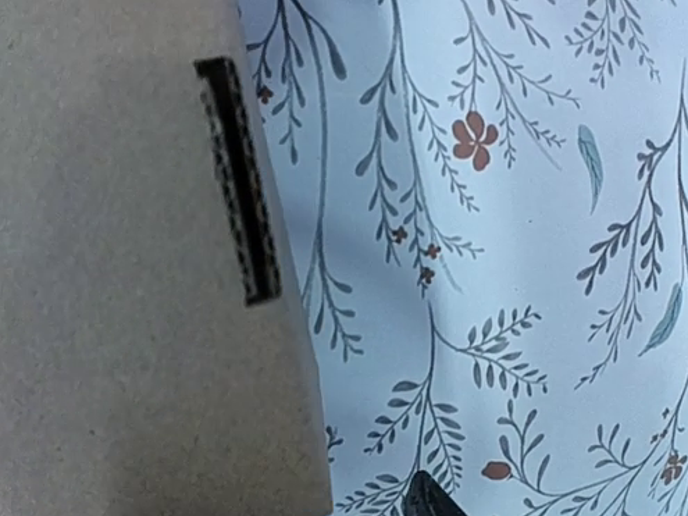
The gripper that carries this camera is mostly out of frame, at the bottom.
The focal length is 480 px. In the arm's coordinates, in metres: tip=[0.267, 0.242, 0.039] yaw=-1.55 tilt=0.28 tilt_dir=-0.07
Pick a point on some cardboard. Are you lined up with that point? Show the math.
Cardboard: pixel (68, 373)
Spot straight below the gripper: (293, 425)
Error right in the picture ≈ -0.031 m
Error up in the picture ≈ 0.042 m
Picture right, in the arm's axes = (cos(yaw), sin(yaw)) = (cos(-1.55), sin(-1.55)) = (0.021, -1.000)
Picture up, in the arm's axes = (-sin(yaw), cos(yaw)) = (1.000, 0.021)
Move = error right × picture right + error up × picture up = -0.031 × (0.021, -1.000) + 0.042 × (1.000, 0.021) = (0.041, 0.032) m
New position = tip + move = (0.267, 0.242) + (0.041, 0.032) = (0.308, 0.274) m
Distance to move = √(0.041² + 0.032²) = 0.052 m
Lined up (within 0.02 m)? 0.052 ≥ 0.02, so no
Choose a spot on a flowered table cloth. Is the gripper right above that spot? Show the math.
Flowered table cloth: pixel (498, 99)
Spot straight below the gripper: (293, 425)
Error right in the picture ≈ 0.057 m
Error up in the picture ≈ 0.089 m
Picture right, in the arm's axes = (cos(yaw), sin(yaw)) = (cos(-1.55), sin(-1.55)) = (0.021, -1.000)
Picture up, in the arm's axes = (-sin(yaw), cos(yaw)) = (1.000, 0.021)
Move = error right × picture right + error up × picture up = 0.057 × (0.021, -1.000) + 0.089 × (1.000, 0.021) = (0.090, -0.055) m
New position = tip + move = (0.267, 0.242) + (0.090, -0.055) = (0.357, 0.187) m
Distance to move = √(0.090² + (-0.055)²) = 0.105 m
Lined up (within 0.02 m)? 0.105 ≥ 0.02, so no
